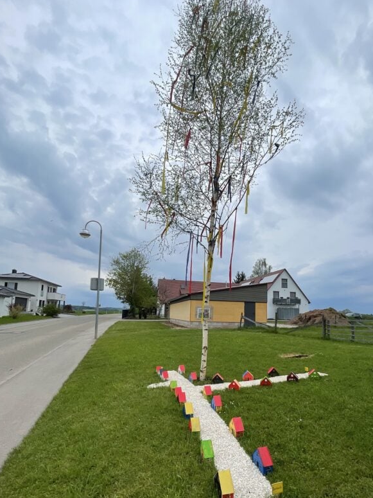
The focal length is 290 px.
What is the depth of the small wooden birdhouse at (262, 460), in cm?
315.2
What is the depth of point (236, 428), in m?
3.96
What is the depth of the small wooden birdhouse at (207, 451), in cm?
339.1
